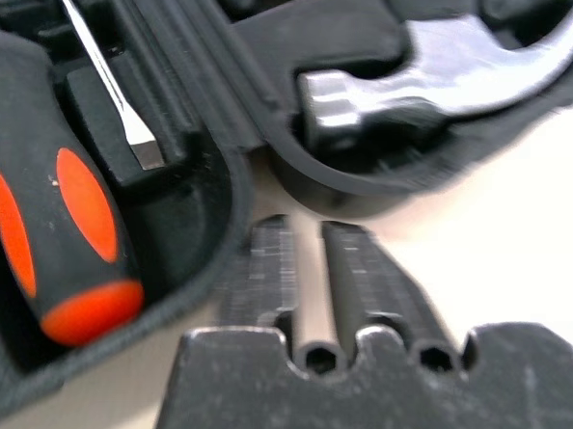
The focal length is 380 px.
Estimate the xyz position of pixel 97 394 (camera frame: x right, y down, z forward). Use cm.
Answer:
(-4.8, 4.6, 9.6)

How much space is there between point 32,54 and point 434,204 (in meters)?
0.127

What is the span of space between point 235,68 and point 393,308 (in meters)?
0.077

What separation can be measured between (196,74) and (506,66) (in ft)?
0.301

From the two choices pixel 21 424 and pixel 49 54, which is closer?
pixel 21 424

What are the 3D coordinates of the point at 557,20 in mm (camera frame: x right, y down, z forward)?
(91, -66, 130)

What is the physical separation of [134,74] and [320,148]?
2.34 inches

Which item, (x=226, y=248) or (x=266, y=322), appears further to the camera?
(x=226, y=248)

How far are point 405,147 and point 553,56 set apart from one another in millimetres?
53

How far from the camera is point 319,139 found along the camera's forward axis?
4.24 inches

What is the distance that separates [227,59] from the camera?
0.108m

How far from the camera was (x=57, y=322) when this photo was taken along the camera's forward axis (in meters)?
0.084

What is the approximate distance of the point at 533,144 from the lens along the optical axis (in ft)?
0.443

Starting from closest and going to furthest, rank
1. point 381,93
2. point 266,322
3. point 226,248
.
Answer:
1. point 266,322
2. point 226,248
3. point 381,93

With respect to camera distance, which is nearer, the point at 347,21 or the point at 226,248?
the point at 226,248

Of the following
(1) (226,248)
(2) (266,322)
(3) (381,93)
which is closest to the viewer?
(2) (266,322)

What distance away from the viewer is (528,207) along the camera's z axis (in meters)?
0.125

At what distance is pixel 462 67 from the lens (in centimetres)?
11.4

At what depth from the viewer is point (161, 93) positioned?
0.107 m

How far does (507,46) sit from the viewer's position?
0.419 ft

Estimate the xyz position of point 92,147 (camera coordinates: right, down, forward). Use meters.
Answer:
(-0.053, -0.018, 0.103)

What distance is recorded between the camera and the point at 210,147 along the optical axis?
0.328ft

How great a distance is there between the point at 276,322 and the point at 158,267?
5.7cm
